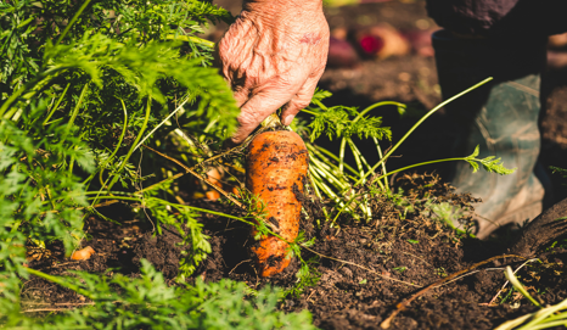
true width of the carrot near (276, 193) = 0.053 metres
